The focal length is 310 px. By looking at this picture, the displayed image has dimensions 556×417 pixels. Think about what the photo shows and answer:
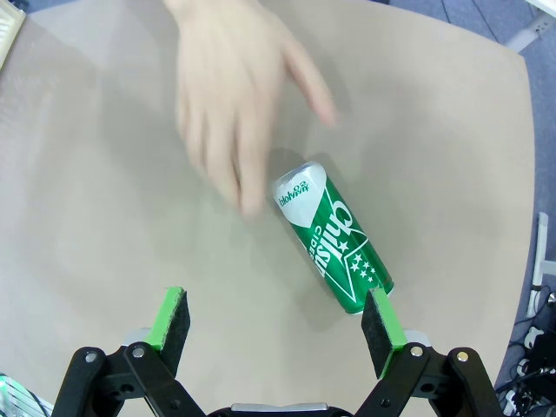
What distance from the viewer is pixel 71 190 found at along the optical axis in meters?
0.314

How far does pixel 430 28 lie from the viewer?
0.304m

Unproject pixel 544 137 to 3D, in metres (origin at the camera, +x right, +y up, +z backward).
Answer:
(1.293, 0.378, -1.108)

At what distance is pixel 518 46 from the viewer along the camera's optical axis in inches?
21.45

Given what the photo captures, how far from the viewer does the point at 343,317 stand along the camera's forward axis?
297mm

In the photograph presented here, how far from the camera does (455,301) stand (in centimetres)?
29.2

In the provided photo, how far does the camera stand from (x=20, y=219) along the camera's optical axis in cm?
31.6

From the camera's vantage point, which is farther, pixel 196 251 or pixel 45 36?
pixel 45 36

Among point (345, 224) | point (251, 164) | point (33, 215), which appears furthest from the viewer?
point (33, 215)

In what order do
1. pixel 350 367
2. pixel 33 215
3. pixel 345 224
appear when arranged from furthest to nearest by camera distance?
1. pixel 33 215
2. pixel 350 367
3. pixel 345 224

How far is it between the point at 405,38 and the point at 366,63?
0.066m

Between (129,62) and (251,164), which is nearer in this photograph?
(251,164)

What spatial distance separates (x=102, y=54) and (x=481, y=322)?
1.838 feet

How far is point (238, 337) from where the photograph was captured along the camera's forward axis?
0.983 feet

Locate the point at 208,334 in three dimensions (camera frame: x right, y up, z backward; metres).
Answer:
(-0.072, -0.123, -0.301)

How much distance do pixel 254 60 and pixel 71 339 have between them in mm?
369

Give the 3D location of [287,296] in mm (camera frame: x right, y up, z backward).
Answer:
(8, -80, -299)

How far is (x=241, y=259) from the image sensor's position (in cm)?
30.3

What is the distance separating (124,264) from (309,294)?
0.197 meters

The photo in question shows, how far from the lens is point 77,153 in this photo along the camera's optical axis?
0.315 metres

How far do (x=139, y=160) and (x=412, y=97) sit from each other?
0.301 metres

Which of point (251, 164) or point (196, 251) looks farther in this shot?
point (196, 251)

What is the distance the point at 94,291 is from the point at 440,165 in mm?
405
